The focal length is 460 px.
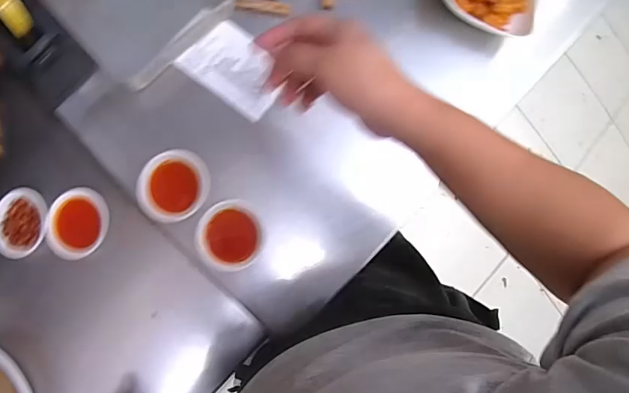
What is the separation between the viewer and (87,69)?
452 mm

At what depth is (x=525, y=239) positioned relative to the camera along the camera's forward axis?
0.30 meters

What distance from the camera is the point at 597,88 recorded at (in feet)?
5.42

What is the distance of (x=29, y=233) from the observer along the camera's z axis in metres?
0.45

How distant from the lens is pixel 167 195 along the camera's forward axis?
1.549 feet

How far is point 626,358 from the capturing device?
0.13 meters

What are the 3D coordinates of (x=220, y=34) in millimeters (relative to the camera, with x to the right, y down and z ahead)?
(-110, -193, 512)

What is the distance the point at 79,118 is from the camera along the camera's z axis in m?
0.48

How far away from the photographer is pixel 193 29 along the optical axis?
1.634ft

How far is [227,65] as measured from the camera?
0.52m
